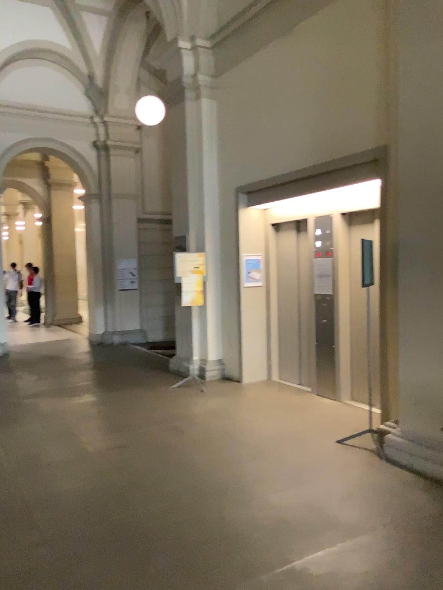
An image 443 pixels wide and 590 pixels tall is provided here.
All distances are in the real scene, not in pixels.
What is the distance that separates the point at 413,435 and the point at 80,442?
2848mm

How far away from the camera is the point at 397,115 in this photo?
3.90 m

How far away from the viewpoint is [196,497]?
3.37 m

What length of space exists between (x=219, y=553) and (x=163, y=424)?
2229 millimetres

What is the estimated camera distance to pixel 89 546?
2.81m

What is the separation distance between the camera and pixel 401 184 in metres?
3.87

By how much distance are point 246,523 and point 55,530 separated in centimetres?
117

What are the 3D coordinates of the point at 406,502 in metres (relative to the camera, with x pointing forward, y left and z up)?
(3.24, -1.23, -1.42)

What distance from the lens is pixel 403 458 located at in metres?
3.75

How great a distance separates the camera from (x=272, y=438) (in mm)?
4480

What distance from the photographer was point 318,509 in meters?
3.17

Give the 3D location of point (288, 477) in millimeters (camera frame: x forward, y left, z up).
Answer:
(3658, -508, -1412)

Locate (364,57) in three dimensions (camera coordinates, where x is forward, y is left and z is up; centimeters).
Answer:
(468, -138, 221)

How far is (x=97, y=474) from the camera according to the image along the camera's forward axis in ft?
12.3

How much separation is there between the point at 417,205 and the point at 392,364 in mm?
1328

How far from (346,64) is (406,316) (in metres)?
2.67

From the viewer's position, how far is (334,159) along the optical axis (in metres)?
4.89
